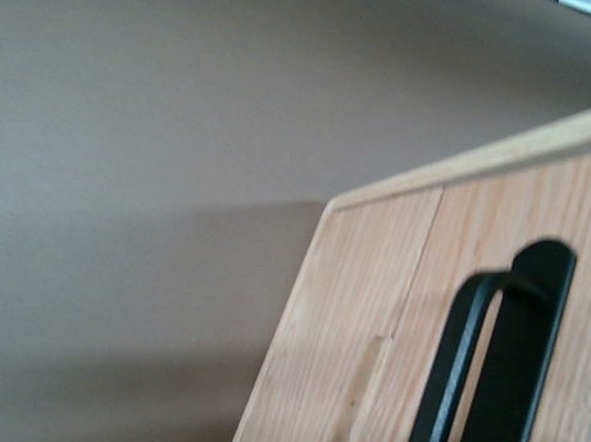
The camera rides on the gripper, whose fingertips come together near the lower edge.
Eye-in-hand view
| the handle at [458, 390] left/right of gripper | right |
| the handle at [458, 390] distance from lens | 16.4 cm |
